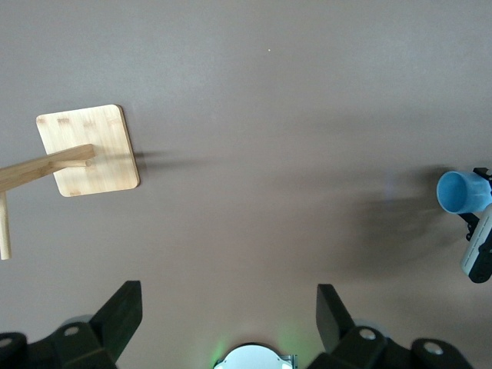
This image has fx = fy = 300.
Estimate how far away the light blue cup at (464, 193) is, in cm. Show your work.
Actual size ≈ 7.1 cm
Edge pixels: (464, 171), (464, 212)
Size in the image = 212 - 171 = 41 px
Distance from the camera = focal length × actual size / size in the image = 300 × 7.1 / 41 = 52.0 cm
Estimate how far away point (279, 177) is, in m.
0.580
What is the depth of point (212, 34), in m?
0.506
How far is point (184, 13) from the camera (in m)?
0.498
